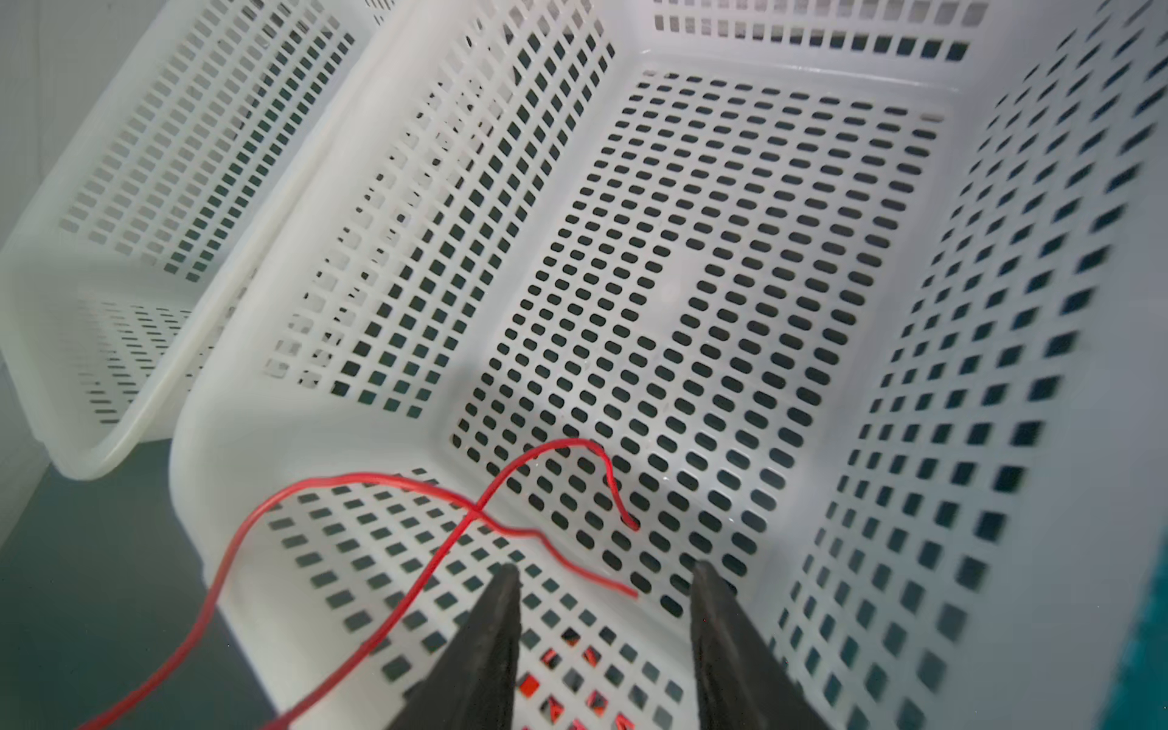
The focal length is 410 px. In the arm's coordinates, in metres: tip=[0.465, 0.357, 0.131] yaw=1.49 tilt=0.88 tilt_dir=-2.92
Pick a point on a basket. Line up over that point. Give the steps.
Basket: pixel (768, 244)
Going straight down, the gripper lands at: (673, 554)
Offset right in the picture ≈ 0.060 m
Offset up in the picture ≈ 0.137 m
Picture right, in the arm's axes = (cos(yaw), sin(yaw)) = (cos(1.49), sin(1.49)) = (0.081, 0.997)
Picture up, in the arm's axes = (-sin(yaw), cos(yaw)) = (-0.997, 0.081)
Move = offset right * picture right + offset up * picture up = 0.060 * (0.081, 0.997) + 0.137 * (-0.997, 0.081) = (-0.132, 0.071) m
Target = tip + move = (0.465, 0.357) + (-0.132, 0.071) = (0.333, 0.428) m
Distance to move = sqrt((-0.132)^2 + 0.071^2) = 0.150 m
Lined up to begin with (within 0.02 m)? 0.150 >= 0.02, so no
